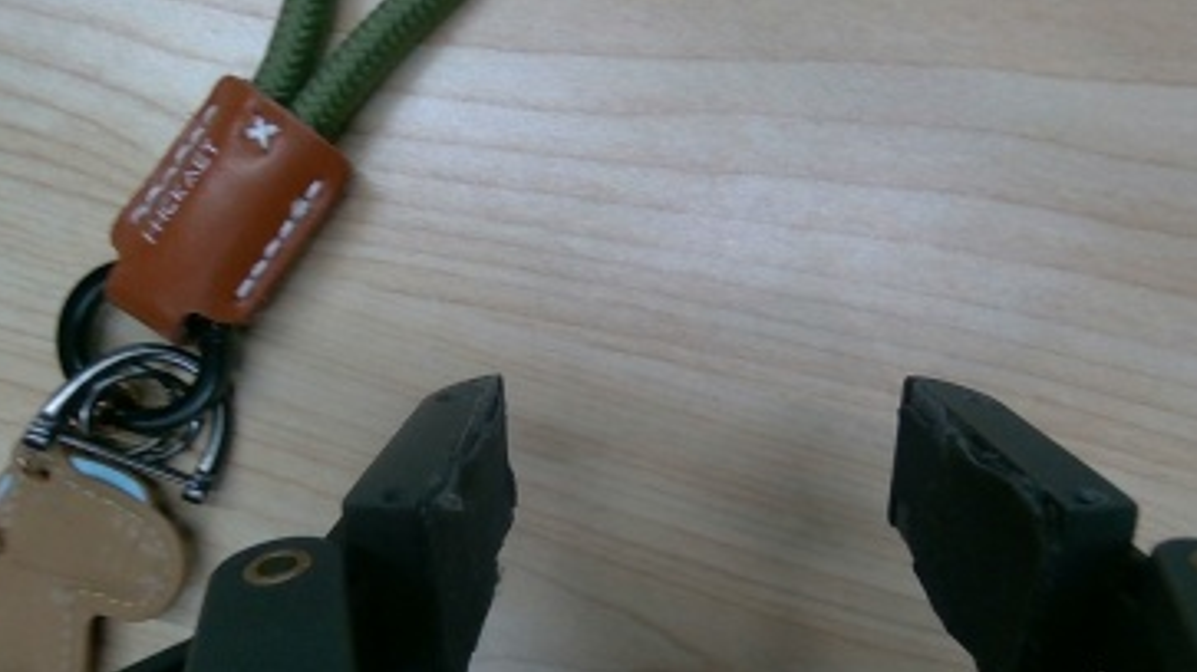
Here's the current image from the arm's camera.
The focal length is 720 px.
Q: Give an estimate of the overall length of the brown leather tag at column 232, row 205. No need to be exact.
A: About 4 centimetres
Q: What depth would a depth sensor at the camera report for the brown leather tag at column 232, row 205? No need to be exact.
A: About 11 centimetres
Q: What's the distance from my viewpoint to the tan bear charm at column 74, row 564? No need to be exact.
A: About 11 centimetres
